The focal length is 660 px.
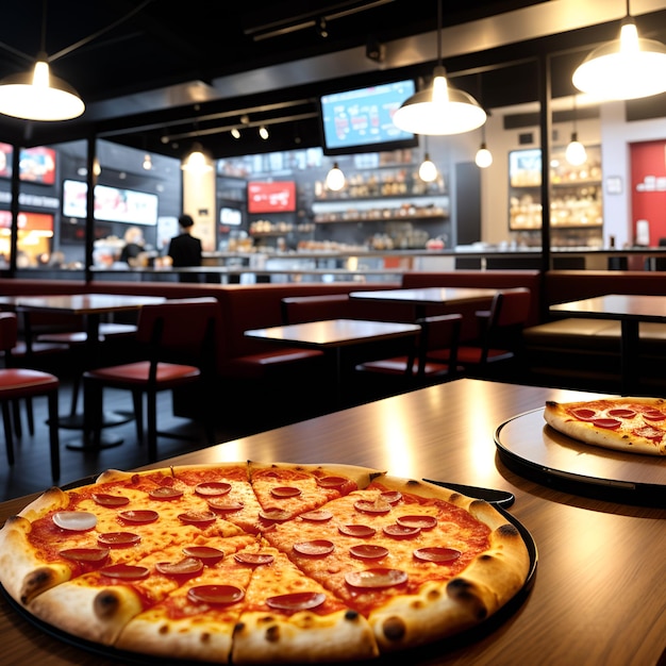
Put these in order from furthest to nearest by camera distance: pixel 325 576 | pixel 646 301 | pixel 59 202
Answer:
pixel 59 202 → pixel 646 301 → pixel 325 576

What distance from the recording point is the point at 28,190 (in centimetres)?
1188

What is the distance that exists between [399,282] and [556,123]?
5589mm

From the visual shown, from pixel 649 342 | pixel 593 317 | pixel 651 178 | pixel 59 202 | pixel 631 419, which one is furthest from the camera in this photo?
pixel 59 202

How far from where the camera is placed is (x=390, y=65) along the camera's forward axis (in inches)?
258

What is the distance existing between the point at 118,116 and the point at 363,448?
8563 millimetres

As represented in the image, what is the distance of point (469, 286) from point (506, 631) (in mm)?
5459

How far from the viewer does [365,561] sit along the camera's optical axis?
23.8 inches

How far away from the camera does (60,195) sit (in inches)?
479

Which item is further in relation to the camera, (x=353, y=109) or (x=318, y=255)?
(x=318, y=255)

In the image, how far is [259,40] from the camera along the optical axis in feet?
23.2

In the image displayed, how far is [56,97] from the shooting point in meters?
4.00

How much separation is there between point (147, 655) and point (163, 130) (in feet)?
35.5

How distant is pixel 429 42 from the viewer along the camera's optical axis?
6141 mm

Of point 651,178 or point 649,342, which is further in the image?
point 651,178

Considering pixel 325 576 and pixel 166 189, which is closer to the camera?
pixel 325 576

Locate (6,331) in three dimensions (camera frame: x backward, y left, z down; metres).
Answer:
(-3.17, 1.56, -0.01)

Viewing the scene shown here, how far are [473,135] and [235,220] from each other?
523cm

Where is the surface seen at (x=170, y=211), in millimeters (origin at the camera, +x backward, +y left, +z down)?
(-13719, 3363, -2525)

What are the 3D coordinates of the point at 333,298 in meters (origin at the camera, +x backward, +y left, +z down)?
(-5.09, 0.00, -0.27)

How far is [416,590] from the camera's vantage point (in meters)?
0.53

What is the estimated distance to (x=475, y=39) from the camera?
5.92 meters

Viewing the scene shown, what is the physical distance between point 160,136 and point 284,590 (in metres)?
10.8
